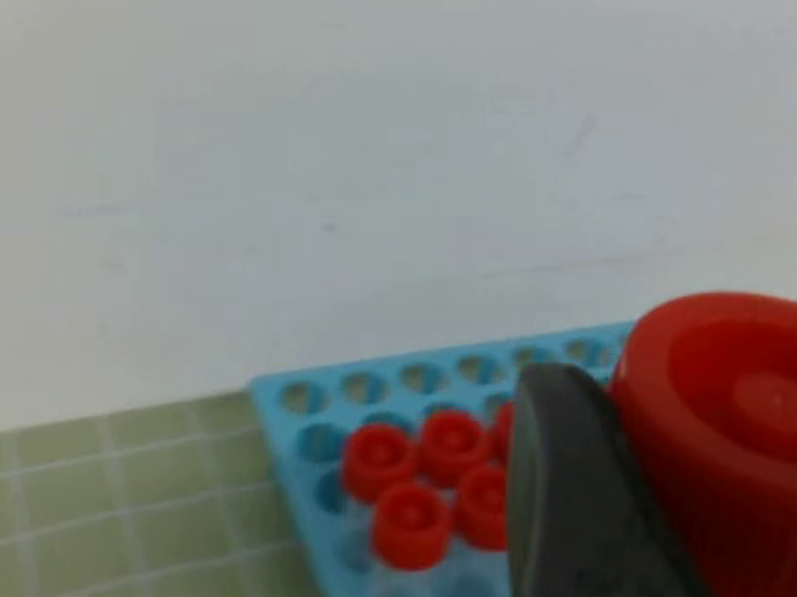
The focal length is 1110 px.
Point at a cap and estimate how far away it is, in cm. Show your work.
Location: (413, 515)
Endpoints: (372, 526), (451, 526)
Apparent span = 451 - 372 = 79 px
True span: about 3.1 cm
Depth = focal length * true span / apparent span = 1110 * 3.1 / 79 = 43.6 cm
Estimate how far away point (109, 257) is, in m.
0.591
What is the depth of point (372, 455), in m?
0.480
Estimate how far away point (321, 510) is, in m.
0.524
